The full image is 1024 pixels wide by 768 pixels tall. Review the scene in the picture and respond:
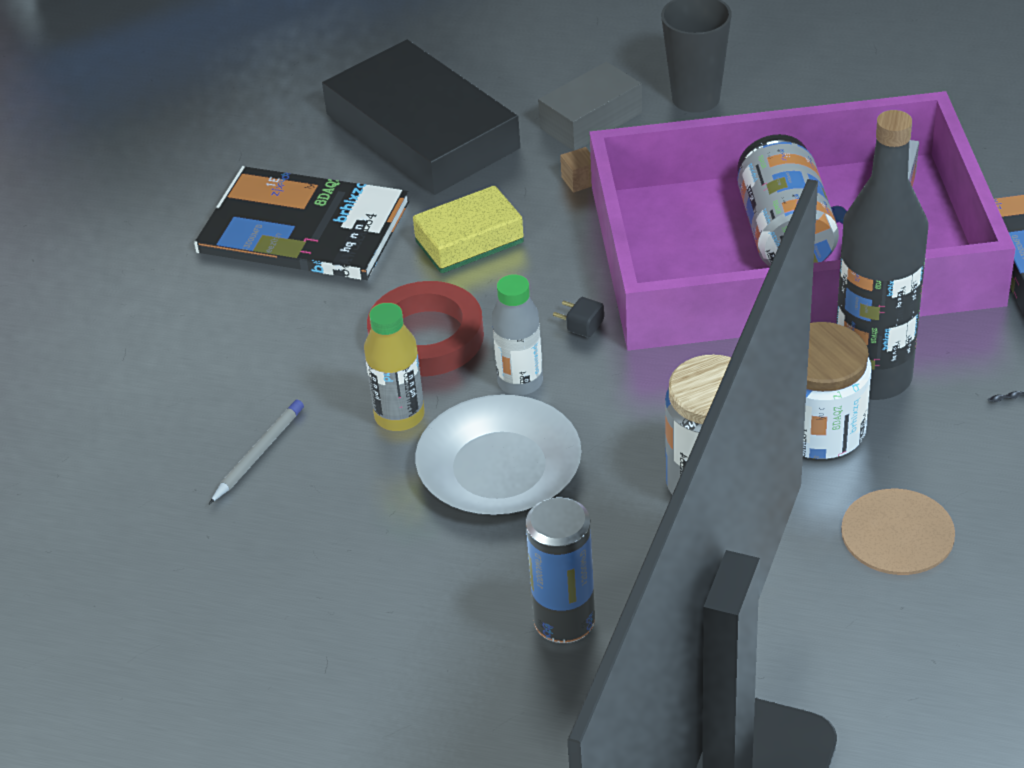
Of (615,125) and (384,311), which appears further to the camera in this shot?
(615,125)

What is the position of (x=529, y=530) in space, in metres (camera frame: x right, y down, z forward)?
(0.014, 0.120, 1.693)

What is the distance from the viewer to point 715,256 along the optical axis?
6.959ft

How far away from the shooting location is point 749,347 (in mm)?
1403

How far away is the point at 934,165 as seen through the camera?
220.7cm

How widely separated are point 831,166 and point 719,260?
196mm

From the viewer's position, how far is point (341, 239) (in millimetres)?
2158

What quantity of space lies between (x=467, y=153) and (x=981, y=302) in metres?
0.569

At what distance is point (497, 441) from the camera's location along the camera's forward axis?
194.7 cm

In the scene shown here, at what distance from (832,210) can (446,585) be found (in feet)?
2.058

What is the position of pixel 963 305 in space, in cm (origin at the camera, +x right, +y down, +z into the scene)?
(44.6, -7.8, 203.8)

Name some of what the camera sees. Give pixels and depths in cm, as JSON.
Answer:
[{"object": "can", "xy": [561, 569], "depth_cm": 170.1}]

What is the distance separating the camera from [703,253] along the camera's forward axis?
2126mm

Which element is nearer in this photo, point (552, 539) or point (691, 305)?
point (552, 539)

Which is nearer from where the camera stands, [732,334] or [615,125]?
[732,334]

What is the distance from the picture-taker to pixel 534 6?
2.474 m

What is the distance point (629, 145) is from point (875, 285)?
40.1 centimetres

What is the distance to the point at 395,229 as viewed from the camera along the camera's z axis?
2188 mm
